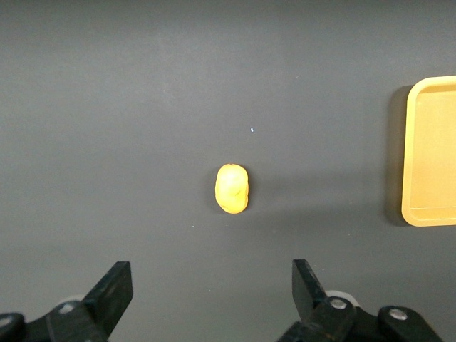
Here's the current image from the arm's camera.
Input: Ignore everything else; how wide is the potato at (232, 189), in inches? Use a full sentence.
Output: The breadth of the potato at (232, 189) is about 2.4 in.
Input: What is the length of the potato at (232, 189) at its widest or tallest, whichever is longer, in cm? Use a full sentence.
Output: From one end to the other, the potato at (232, 189) is roughly 9.0 cm.
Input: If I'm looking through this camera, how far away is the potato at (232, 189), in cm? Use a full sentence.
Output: From the lens, the potato at (232, 189) is about 47.5 cm away.
